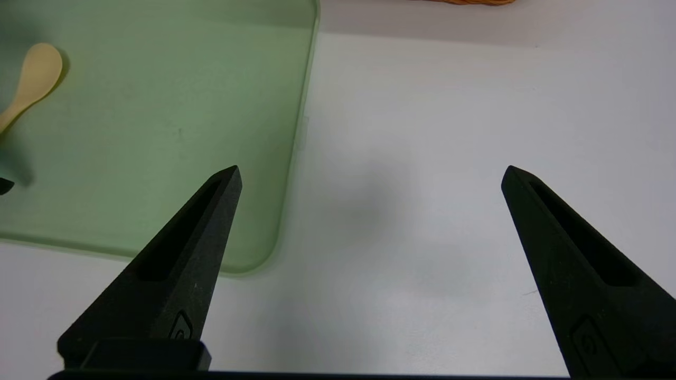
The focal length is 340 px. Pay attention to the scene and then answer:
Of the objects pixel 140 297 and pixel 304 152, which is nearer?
pixel 140 297

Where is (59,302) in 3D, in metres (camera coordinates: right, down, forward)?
(-0.229, 0.090, 0.276)

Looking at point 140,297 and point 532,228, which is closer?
point 140,297

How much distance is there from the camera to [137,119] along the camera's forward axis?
0.304 m

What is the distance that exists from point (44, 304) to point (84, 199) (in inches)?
3.53

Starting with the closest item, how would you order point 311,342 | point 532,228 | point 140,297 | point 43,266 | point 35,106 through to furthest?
point 140,297
point 532,228
point 311,342
point 43,266
point 35,106

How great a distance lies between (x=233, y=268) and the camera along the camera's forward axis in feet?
0.890

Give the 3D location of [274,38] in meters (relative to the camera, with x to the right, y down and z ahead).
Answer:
(-0.061, -0.142, 0.314)

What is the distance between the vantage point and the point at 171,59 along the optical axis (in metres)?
0.316

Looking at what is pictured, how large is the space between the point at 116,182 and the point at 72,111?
8.6cm

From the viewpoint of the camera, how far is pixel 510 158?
11.03 inches

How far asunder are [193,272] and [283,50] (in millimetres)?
275

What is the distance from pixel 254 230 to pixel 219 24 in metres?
0.200

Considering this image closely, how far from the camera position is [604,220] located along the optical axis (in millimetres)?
265

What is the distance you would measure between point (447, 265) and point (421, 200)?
0.178ft

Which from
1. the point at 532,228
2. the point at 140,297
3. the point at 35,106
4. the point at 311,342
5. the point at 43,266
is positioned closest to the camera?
the point at 140,297

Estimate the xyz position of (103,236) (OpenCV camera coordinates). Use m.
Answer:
(-0.198, 0.037, 0.284)

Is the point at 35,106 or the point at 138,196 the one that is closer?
the point at 138,196

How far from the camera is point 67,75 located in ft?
1.042

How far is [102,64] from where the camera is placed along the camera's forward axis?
12.53 inches

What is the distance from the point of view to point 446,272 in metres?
0.264

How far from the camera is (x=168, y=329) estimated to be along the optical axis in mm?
68

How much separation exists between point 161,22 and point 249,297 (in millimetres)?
271
